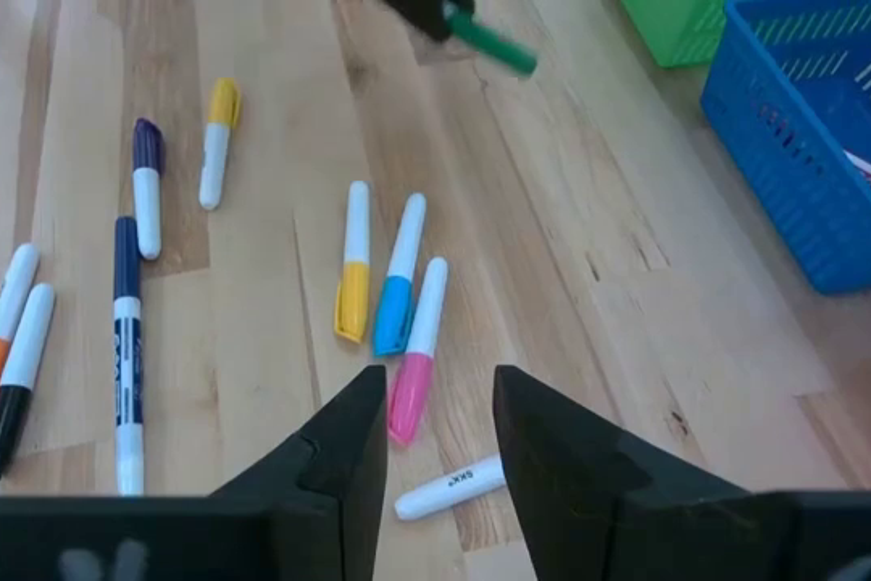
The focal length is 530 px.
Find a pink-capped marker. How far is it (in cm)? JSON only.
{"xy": [412, 384], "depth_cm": 21.6}
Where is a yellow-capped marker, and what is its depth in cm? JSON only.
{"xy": [350, 297], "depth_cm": 23.5}
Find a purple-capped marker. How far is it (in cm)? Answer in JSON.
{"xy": [147, 131], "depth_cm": 28.3}
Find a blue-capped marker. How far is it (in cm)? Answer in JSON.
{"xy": [394, 320], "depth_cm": 22.9}
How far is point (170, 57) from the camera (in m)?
0.324
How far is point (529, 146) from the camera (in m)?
0.287
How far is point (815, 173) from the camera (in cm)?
22.5
